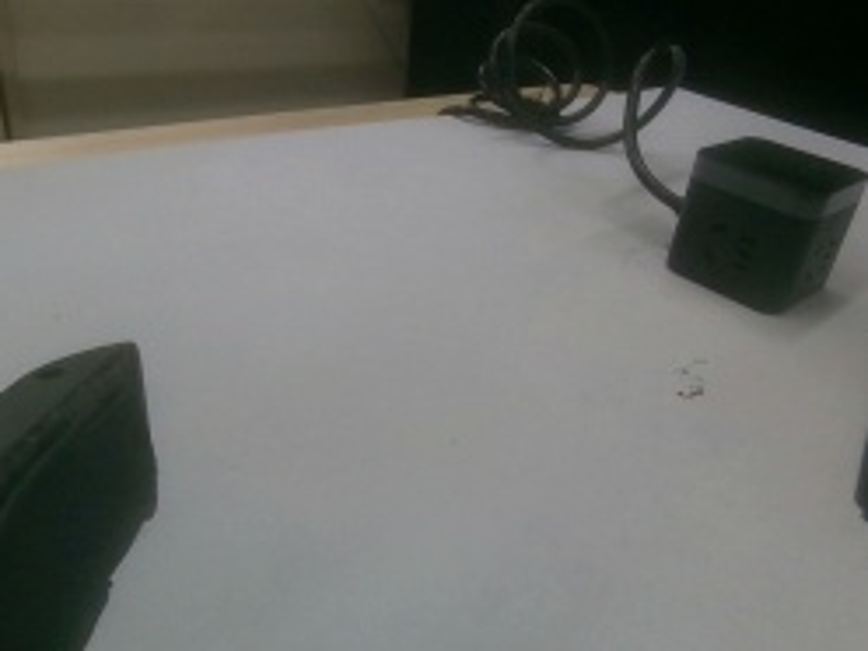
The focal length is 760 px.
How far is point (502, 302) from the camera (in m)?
0.31
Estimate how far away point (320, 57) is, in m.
1.61
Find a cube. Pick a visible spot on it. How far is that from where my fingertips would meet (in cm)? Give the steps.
Where the fingertips would meet: at (499, 365), depth ≈ 11.2 cm
Cube: at (768, 222), depth ≈ 31.3 cm
Ahead = object depth − fingertip depth = 31.3 − 11.2 = 20.1 cm
Right of the fingertips ≈ 13.1 cm
Down from the fingertips ≈ -4.7 cm
Straight-line distance = √(ahead² + right² + down²) = √(20.1² + 13.1² + (-4.7)²) = 24.4 cm
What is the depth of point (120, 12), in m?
1.34
